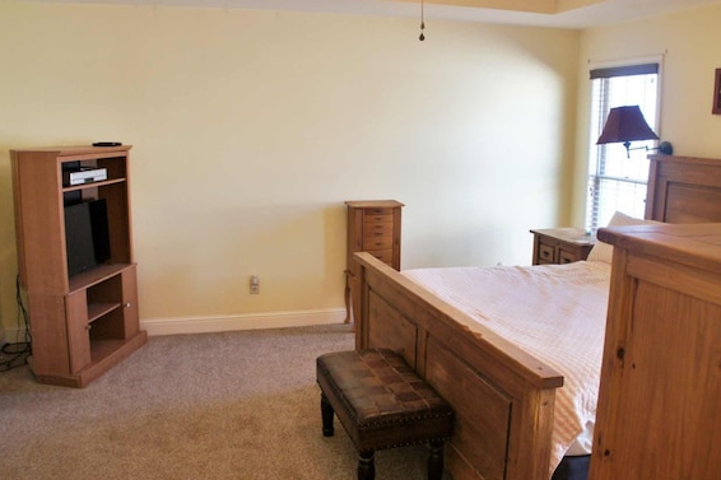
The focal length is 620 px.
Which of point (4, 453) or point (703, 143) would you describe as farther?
point (703, 143)

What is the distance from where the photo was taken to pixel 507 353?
2173 mm

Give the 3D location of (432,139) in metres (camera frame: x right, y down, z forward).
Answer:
(0.58, -0.82, 5.02)

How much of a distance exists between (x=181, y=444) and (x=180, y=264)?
1845 millimetres

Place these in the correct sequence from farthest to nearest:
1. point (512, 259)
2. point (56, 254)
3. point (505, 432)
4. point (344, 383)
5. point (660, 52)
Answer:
point (512, 259) > point (660, 52) > point (56, 254) > point (344, 383) > point (505, 432)

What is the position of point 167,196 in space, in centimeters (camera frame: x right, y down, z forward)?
(-141, -32, 458)

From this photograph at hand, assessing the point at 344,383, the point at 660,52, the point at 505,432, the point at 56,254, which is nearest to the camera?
the point at 505,432

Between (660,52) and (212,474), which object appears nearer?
(212,474)

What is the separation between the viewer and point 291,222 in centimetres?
483

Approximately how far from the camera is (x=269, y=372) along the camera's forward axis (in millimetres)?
3994

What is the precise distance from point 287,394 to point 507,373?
1809 millimetres

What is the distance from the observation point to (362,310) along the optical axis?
3.68 m

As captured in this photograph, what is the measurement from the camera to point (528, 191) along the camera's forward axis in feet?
17.5

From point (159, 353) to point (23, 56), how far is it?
2.21 meters

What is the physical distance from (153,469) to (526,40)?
419 cm

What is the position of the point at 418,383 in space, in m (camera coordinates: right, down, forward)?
(0.25, 0.62, 2.71)

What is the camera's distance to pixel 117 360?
163 inches

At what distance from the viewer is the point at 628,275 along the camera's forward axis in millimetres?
1069

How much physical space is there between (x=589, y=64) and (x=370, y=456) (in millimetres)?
3957

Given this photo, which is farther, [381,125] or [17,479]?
[381,125]

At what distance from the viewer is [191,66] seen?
4481 millimetres

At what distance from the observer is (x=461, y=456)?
8.35 feet

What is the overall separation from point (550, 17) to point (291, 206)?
241 centimetres
